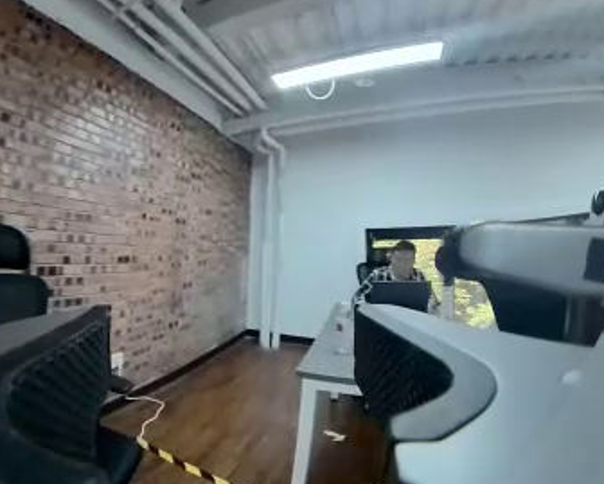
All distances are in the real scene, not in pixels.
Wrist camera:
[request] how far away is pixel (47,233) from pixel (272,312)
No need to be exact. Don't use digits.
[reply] eight feet
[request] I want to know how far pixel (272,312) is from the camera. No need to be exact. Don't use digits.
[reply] ten feet
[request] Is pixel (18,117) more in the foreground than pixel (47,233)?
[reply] yes
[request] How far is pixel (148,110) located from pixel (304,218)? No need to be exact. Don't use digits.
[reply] seven feet
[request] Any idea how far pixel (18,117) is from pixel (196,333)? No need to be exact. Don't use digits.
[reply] seven feet
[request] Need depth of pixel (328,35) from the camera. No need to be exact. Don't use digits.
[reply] six feet
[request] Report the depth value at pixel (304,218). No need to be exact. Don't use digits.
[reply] ten feet
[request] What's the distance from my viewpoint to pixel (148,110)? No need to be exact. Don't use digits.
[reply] five feet
